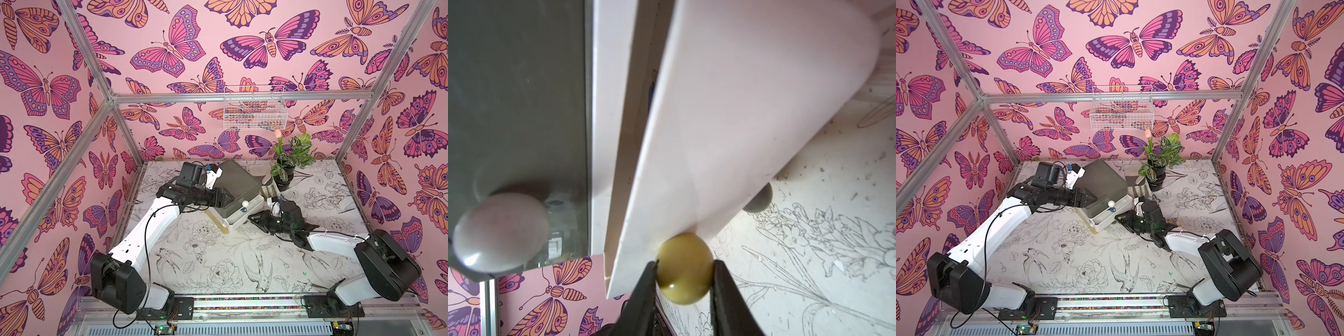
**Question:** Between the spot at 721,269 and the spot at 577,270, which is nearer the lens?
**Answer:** The spot at 721,269

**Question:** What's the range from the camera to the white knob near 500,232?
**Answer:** 7.6 cm

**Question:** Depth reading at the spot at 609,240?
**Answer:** 15.9 cm

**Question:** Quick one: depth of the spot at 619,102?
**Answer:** 6.5 cm

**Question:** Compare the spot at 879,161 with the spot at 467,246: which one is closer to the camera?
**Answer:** The spot at 467,246

